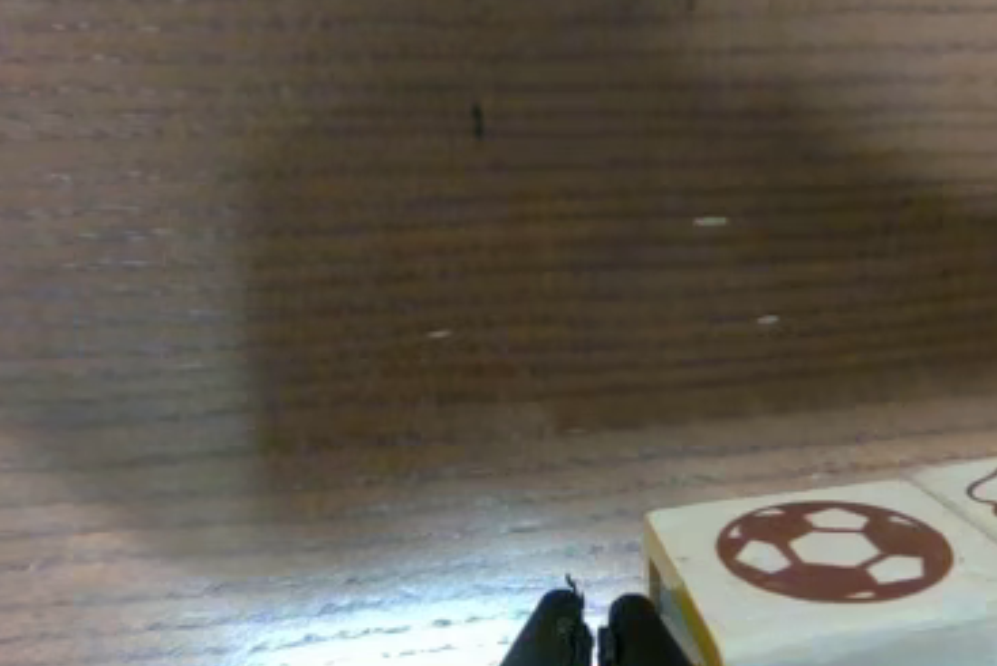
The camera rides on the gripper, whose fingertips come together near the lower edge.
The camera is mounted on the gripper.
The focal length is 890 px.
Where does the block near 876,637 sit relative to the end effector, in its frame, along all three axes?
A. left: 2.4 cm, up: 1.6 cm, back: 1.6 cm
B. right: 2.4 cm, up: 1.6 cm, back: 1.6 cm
B.
